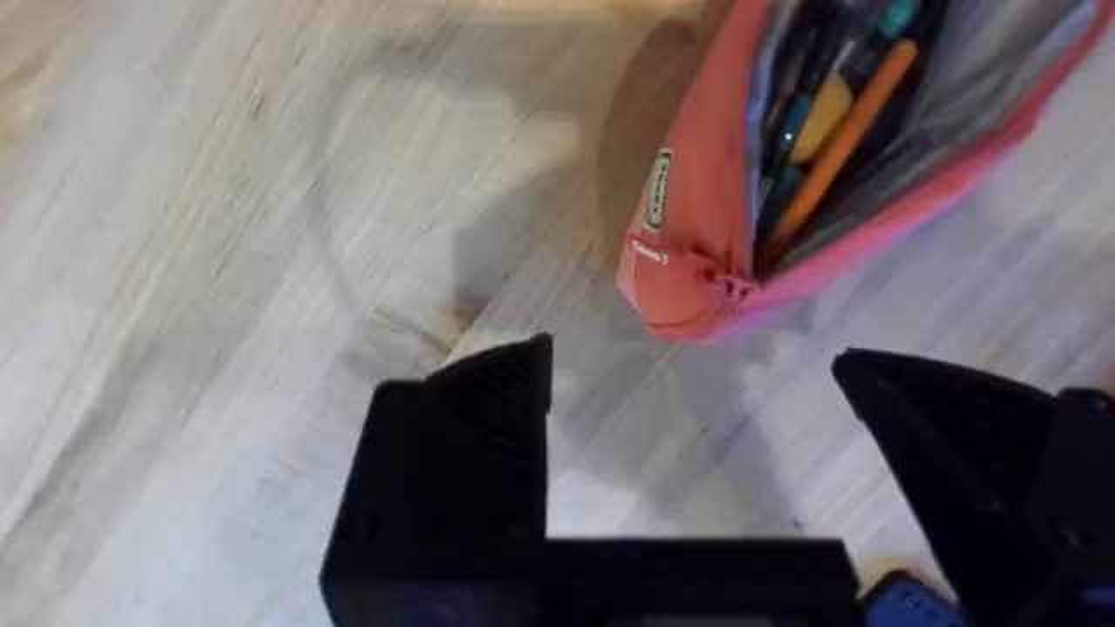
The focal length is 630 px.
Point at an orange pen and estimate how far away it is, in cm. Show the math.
Location: (868, 105)
Opposite edges: (760, 267), (910, 43)
Size in pixels = √((910 − 760)² + (267 − 43)²) = 270 px
Actual size ≈ 11.3 cm
Depth = focal length × actual size ÷ size in pixels = 630 × 11.3 ÷ 270 = 26.4 cm
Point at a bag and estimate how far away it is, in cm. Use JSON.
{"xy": [1013, 46], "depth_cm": 24.0}
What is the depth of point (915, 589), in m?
0.37
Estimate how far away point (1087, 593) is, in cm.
13.7
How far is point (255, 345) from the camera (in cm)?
33.9
